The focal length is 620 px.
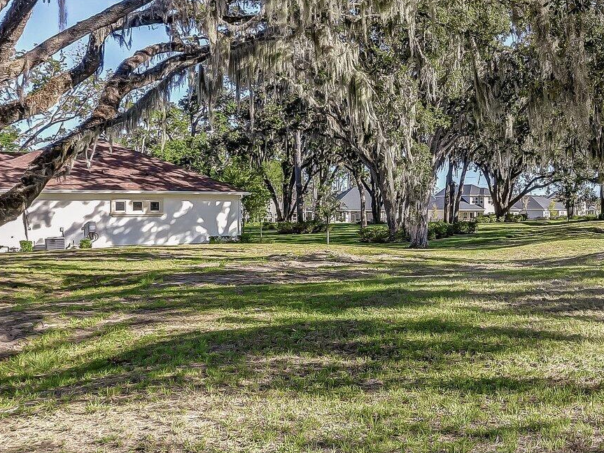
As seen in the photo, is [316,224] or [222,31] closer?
[222,31]

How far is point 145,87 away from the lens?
12029 millimetres

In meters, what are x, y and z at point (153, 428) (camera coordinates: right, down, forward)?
(-1.04, 1.53, 5.14)

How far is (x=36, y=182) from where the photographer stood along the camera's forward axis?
11470 millimetres

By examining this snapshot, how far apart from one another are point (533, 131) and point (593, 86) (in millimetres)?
1516

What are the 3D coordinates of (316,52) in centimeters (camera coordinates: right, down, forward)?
(36, -312, 1145)

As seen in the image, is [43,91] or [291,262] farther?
[291,262]

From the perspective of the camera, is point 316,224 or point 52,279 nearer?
point 52,279

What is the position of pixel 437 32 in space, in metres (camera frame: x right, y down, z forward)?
(3.95, -5.63, 17.66)

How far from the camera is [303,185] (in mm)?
48046

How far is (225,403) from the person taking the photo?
5.63 metres

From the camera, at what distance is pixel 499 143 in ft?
95.3

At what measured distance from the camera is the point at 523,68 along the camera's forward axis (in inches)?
733

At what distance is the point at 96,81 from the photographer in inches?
755

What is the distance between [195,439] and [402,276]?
929 cm

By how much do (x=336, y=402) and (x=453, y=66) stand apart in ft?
45.4

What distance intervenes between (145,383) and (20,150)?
67.0ft

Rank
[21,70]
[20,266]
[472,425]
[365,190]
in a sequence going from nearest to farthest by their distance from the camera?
[472,425]
[21,70]
[20,266]
[365,190]

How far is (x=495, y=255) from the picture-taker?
18645 millimetres

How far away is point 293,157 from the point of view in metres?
40.8

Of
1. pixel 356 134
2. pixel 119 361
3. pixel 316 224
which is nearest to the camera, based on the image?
pixel 119 361

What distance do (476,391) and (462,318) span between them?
318 cm

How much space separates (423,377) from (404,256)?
43.7ft
